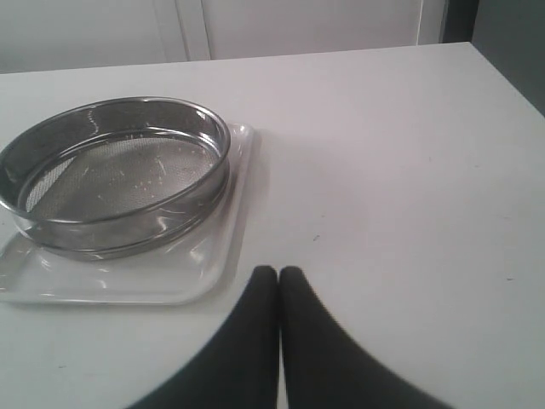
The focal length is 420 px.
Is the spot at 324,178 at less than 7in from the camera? no
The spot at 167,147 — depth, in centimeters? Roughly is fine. 46cm
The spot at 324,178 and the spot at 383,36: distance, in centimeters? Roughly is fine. 58cm
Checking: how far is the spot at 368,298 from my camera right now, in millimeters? 297mm
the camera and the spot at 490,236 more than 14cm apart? yes
